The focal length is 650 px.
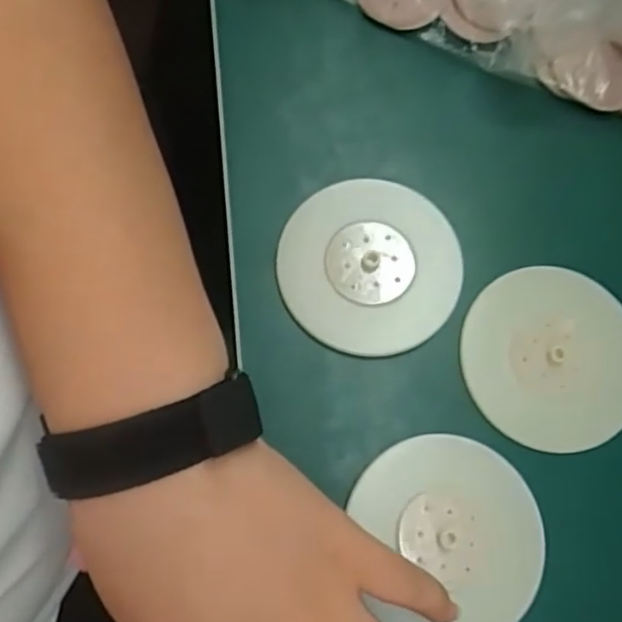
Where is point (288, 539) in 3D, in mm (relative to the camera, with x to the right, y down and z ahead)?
(-7, 75, 215)

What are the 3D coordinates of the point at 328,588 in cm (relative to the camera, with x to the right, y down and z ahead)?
(0.6, 9.3, 22.0)

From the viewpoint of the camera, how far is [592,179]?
331mm

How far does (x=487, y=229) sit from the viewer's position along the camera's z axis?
0.318 meters

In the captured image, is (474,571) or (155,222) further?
(474,571)

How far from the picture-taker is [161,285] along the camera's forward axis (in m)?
0.225

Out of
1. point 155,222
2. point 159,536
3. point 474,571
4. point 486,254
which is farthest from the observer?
point 486,254

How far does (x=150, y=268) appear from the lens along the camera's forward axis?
224mm

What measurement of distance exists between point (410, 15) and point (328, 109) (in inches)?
2.64

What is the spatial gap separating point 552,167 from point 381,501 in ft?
0.608

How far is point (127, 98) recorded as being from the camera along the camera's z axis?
250 millimetres

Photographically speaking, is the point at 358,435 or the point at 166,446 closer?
the point at 166,446

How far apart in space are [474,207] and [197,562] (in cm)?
20.9

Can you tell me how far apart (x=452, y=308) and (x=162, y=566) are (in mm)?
172

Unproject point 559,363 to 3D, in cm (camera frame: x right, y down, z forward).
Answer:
(11.5, 2.4, 30.3)

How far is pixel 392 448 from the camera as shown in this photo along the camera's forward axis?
0.952ft

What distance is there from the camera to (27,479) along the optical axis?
0.872 feet

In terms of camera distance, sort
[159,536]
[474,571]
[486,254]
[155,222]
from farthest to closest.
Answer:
[486,254]
[474,571]
[155,222]
[159,536]

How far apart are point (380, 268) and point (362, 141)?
68mm

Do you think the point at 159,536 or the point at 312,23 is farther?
the point at 312,23

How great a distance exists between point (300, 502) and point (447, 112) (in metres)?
0.210

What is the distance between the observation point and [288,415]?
11.59 inches

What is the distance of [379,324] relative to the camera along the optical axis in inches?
11.94
